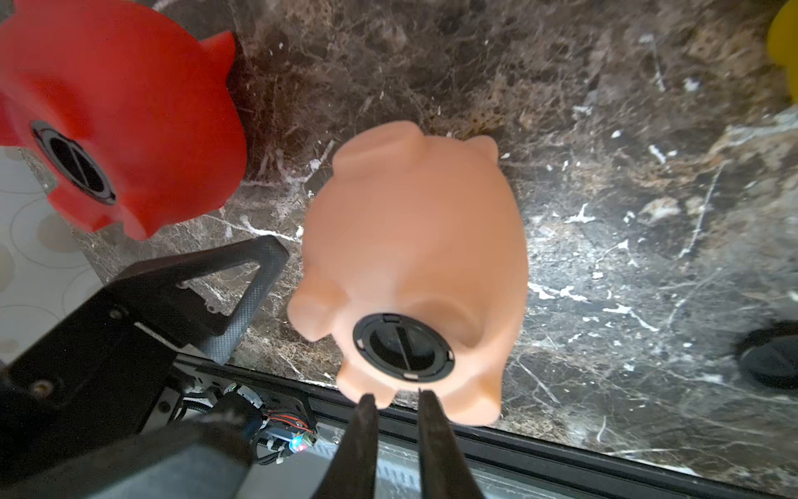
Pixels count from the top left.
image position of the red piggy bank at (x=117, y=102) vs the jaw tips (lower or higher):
higher
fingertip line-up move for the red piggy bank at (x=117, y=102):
130 mm left / 86 mm up
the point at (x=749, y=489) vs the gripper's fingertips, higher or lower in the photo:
lower
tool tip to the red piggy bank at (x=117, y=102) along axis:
78 mm
